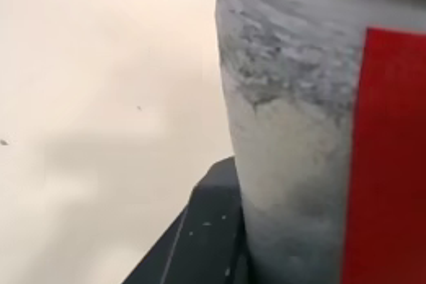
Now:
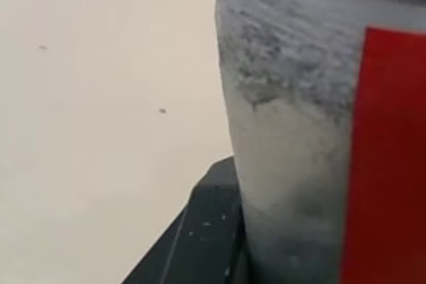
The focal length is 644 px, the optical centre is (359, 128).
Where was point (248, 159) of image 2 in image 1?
on the gripper
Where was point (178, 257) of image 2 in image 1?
on the gripper
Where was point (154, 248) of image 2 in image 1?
on the gripper
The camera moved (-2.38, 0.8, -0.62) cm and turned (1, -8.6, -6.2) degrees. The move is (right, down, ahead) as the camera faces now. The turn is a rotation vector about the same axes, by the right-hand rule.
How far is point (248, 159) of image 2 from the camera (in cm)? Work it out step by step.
In image 1: it moves with the camera, so can't triangulate
Estimated depth ≈ 6.2 cm
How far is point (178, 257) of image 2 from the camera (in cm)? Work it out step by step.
In image 1: it moves with the camera, so can't triangulate
Estimated depth ≈ 6.8 cm
